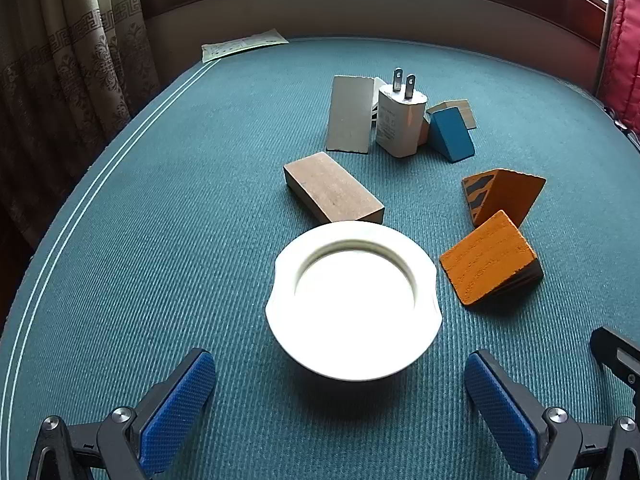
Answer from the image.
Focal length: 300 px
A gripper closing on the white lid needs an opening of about 0.064 meters.
